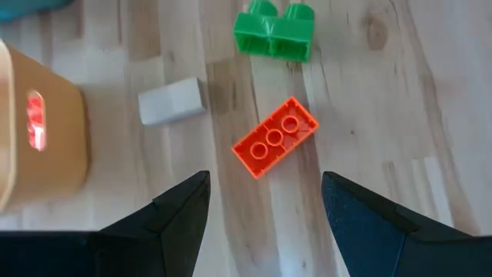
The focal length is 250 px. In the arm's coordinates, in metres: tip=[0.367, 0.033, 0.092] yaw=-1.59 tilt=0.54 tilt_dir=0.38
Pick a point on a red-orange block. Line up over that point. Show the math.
Red-orange block: pixel (289, 125)
Where the gripper would land: (288, 180)
Offset right in the picture: about 0.003 m
Offset up in the picture: about 0.044 m
Picture right, in the arm's axes = (cos(yaw), sin(yaw)) = (cos(-1.59), sin(-1.59)) = (-0.019, -1.000)
Picture up, in the arm's axes = (-sin(yaw), cos(yaw)) = (1.000, -0.019)
Move = offset right * picture right + offset up * picture up = 0.003 * (-0.019, -1.000) + 0.044 * (1.000, -0.019) = (0.044, -0.004) m
Target = tip + move = (0.367, 0.033) + (0.044, -0.004) = (0.411, 0.029) m
Length of the move = sqrt(0.044^2 + (-0.004)^2) = 0.044 m
Lined up to begin with (within 0.02 m)? 0.044 >= 0.02, so no
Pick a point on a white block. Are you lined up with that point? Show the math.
White block: pixel (170, 103)
Where the gripper would land: (288, 180)
Offset right in the picture: about -0.102 m
Offset up in the picture: about 0.069 m
Picture right, in the arm's axes = (cos(yaw), sin(yaw)) = (cos(-1.59), sin(-1.59)) = (-0.019, -1.000)
Picture up, in the arm's axes = (-sin(yaw), cos(yaw)) = (1.000, -0.019)
Move = offset right * picture right + offset up * picture up = -0.102 * (-0.019, -1.000) + 0.069 * (1.000, -0.019) = (0.071, 0.101) m
Target = tip + move = (0.367, 0.033) + (0.071, 0.101) = (0.438, 0.134) m
Length of the move = sqrt(0.071^2 + 0.101^2) = 0.123 m
Lined up (within 0.02 m)? 0.123 >= 0.02, so no
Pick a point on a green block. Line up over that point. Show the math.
Green block: pixel (272, 35)
Where the gripper would land: (288, 180)
Offset right in the picture: about -0.007 m
Offset up in the picture: about 0.113 m
Picture right, in the arm's axes = (cos(yaw), sin(yaw)) = (cos(-1.59), sin(-1.59)) = (-0.019, -1.000)
Picture up, in the arm's axes = (-sin(yaw), cos(yaw)) = (1.000, -0.019)
Move = offset right * picture right + offset up * picture up = -0.007 * (-0.019, -1.000) + 0.113 * (1.000, -0.019) = (0.113, 0.005) m
Target = tip + move = (0.367, 0.033) + (0.113, 0.005) = (0.480, 0.038) m
Length of the move = sqrt(0.113^2 + 0.005^2) = 0.113 m
Lined up to begin with (within 0.02 m)? 0.113 >= 0.02, so no
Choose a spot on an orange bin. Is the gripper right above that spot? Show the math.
Orange bin: pixel (43, 142)
Where the gripper would land: (288, 180)
Offset right in the picture: about -0.191 m
Offset up in the picture: about 0.031 m
Picture right, in the arm's axes = (cos(yaw), sin(yaw)) = (cos(-1.59), sin(-1.59)) = (-0.019, -1.000)
Picture up, in the arm's axes = (-sin(yaw), cos(yaw)) = (1.000, -0.019)
Move = offset right * picture right + offset up * picture up = -0.191 * (-0.019, -1.000) + 0.031 * (1.000, -0.019) = (0.035, 0.190) m
Target = tip + move = (0.367, 0.033) + (0.035, 0.190) = (0.402, 0.223) m
Length of the move = sqrt(0.035^2 + 0.190^2) = 0.193 m
Lined up (within 0.02 m)? 0.193 >= 0.02, so no
